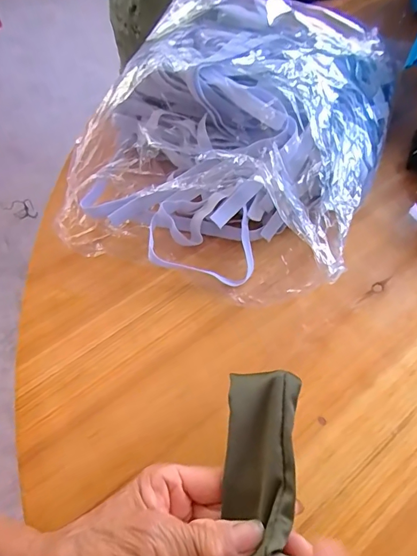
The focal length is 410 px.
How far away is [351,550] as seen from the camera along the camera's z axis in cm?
23.5

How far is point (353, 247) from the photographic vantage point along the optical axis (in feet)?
1.164

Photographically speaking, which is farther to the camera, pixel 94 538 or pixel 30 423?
pixel 30 423

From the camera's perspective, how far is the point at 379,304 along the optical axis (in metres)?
0.328

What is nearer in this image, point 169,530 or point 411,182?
point 169,530

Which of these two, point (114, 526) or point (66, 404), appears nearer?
point (114, 526)

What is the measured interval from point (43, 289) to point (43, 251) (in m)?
0.037

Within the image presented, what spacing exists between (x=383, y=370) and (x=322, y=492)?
0.100 m

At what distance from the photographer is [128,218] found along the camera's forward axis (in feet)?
1.170

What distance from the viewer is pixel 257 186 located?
327 millimetres

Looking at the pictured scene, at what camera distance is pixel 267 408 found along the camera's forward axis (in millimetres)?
218

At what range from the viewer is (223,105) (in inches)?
13.16

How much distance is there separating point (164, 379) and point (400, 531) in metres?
0.179

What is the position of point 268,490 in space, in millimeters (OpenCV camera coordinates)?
(30, 106, 197)

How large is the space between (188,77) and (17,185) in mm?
1187

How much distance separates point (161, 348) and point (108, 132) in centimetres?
20.1

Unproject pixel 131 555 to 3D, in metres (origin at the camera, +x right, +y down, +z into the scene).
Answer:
(-0.034, 0.124, 0.173)

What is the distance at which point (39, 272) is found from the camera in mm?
336

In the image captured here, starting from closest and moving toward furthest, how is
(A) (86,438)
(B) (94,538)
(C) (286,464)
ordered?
(B) (94,538) < (C) (286,464) < (A) (86,438)

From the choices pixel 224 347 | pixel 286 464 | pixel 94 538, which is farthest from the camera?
pixel 224 347

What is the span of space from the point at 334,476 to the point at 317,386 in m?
0.060

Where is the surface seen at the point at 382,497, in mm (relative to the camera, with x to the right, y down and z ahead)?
(112, 141, 252)

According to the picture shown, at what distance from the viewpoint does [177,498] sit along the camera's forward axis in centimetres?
20.7
